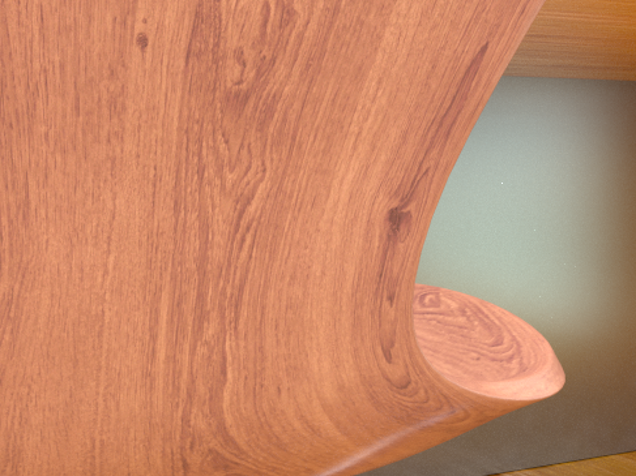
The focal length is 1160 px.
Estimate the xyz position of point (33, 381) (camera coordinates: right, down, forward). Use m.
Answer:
(-0.06, 0.03, 0.24)

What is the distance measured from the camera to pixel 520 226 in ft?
5.29

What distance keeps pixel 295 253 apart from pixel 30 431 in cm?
7

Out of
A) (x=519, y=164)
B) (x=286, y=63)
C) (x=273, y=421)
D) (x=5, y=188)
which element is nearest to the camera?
(x=5, y=188)

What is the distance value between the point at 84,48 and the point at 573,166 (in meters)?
1.48

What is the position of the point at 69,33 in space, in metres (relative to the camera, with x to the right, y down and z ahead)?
(-0.05, -0.04, 0.23)

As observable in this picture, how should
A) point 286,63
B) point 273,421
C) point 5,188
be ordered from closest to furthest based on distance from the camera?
point 5,188, point 286,63, point 273,421

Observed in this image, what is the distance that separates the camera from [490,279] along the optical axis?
1.59 m

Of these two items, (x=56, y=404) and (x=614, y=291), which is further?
(x=614, y=291)

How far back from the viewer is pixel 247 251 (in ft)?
0.84

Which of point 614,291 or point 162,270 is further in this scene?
point 614,291

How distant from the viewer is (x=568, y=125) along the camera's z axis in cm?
164

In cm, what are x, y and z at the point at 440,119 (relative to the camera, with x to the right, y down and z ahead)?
(3, -3, 27)

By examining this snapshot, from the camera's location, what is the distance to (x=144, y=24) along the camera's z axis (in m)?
0.23

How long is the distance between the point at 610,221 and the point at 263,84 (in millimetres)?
1501

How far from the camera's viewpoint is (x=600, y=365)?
66.7 inches

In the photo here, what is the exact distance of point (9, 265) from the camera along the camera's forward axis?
0.76 feet

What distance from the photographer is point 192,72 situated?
24 cm

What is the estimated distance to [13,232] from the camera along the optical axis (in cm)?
23

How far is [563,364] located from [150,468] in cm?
146

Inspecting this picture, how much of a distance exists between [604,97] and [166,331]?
1498 millimetres

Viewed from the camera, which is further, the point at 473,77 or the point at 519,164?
the point at 519,164

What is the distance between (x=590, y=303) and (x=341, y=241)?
4.81 feet
